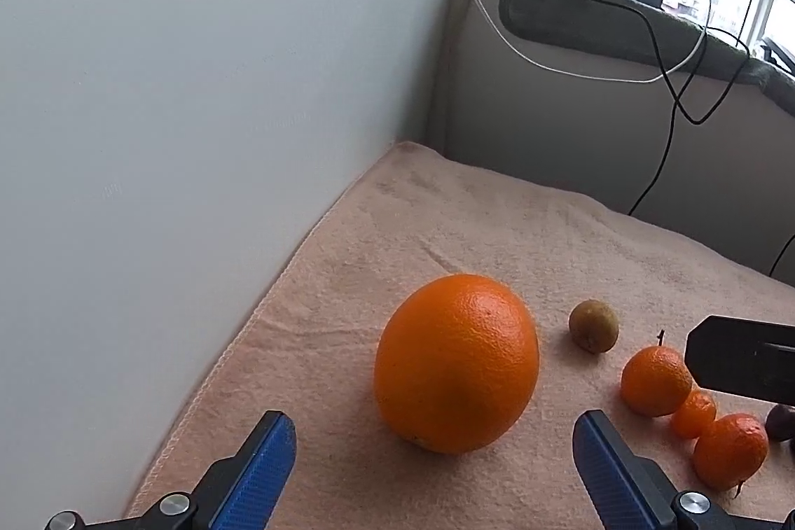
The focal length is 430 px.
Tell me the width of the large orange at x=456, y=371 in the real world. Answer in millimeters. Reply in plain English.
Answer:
60 millimetres wide.
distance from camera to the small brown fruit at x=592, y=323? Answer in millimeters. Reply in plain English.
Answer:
That's 216 millimetres.
